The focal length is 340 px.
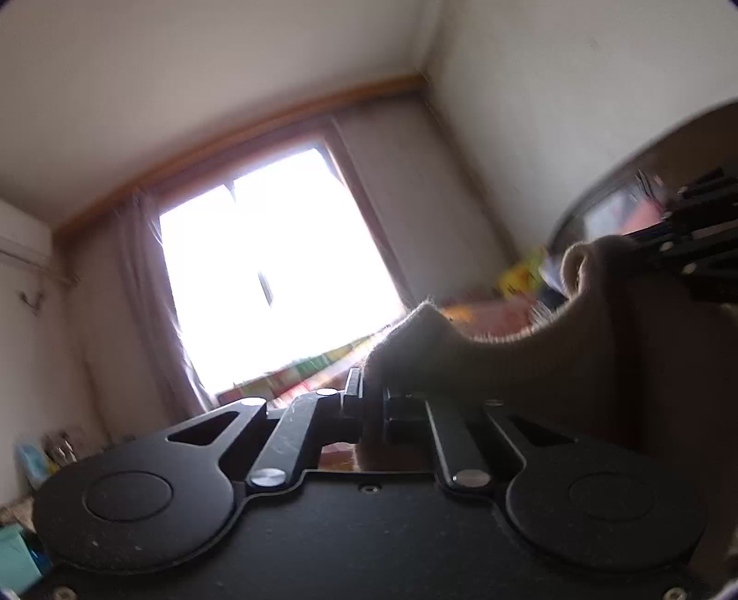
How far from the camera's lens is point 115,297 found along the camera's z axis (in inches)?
72.23

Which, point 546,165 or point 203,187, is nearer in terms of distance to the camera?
point 546,165

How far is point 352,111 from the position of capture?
7.182 ft

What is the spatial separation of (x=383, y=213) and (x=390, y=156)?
1.402 ft

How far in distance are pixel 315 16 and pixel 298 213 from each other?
124.2cm

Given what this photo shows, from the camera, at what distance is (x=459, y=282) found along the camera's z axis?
205.6 centimetres

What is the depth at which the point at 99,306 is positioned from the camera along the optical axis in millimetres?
1812

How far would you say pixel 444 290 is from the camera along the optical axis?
2041mm

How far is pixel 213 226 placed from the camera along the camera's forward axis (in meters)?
2.039

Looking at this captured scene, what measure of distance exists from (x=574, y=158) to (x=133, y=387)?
2.779 metres

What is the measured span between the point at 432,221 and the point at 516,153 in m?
0.693

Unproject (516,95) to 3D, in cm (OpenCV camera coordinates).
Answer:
(74.3, -102.9, 141.8)

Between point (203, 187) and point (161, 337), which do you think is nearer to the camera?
point (161, 337)

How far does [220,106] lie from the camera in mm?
1730

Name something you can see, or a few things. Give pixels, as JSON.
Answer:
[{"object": "sweater", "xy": [531, 365]}]

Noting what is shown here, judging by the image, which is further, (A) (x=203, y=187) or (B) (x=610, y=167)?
(A) (x=203, y=187)

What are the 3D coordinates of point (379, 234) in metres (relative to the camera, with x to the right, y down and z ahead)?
(0.054, -0.380, 2.062)

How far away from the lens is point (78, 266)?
6.014 ft
